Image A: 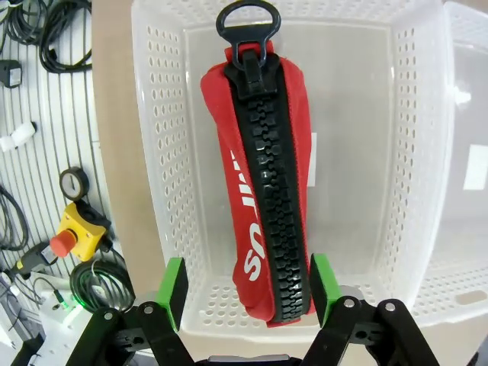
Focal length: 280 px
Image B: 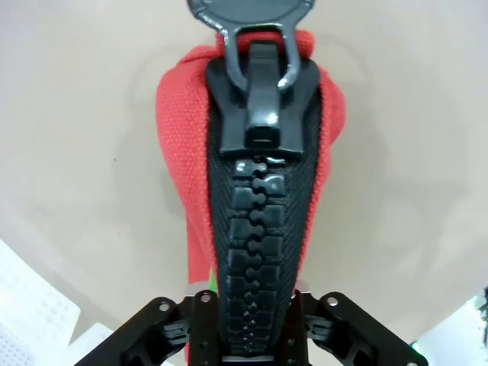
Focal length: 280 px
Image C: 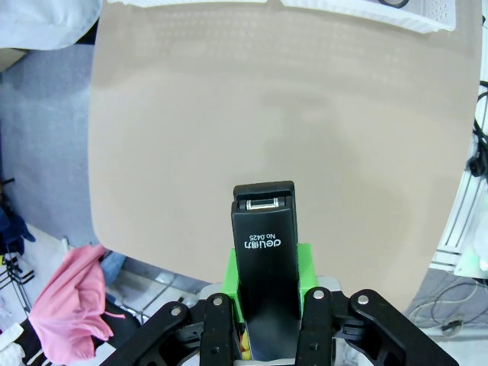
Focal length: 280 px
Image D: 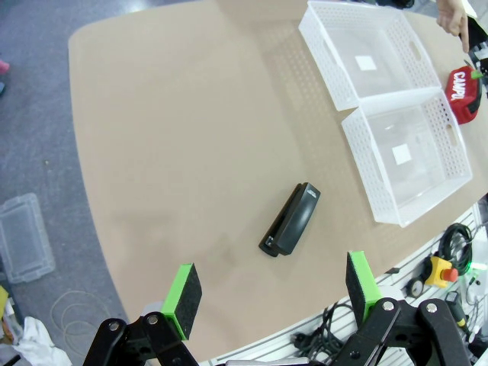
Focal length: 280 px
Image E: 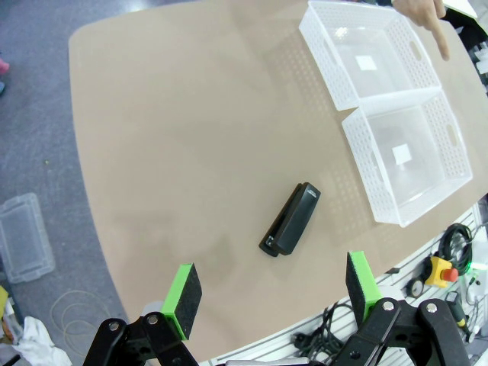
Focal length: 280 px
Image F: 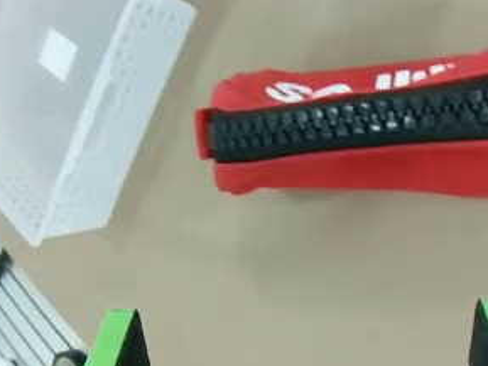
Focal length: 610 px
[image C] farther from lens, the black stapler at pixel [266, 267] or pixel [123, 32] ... pixel [123, 32]
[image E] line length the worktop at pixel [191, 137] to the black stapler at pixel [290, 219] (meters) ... 0.187
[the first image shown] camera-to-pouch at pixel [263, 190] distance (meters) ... 0.151
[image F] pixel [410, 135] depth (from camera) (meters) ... 0.254
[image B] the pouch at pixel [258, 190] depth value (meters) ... 0.063
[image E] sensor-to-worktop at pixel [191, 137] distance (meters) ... 0.404
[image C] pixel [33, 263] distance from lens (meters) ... 2.135
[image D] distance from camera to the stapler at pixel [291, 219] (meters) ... 0.378
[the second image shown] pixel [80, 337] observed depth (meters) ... 0.218
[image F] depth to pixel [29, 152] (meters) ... 0.557
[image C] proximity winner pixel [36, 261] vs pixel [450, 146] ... pixel [450, 146]
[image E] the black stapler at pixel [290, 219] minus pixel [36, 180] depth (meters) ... -0.696
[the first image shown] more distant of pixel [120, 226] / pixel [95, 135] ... pixel [95, 135]
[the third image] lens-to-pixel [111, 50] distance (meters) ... 0.373
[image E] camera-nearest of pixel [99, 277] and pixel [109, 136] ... pixel [109, 136]
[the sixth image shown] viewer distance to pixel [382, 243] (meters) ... 0.363
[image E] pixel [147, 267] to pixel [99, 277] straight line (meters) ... 0.943
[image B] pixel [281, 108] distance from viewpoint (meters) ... 0.065
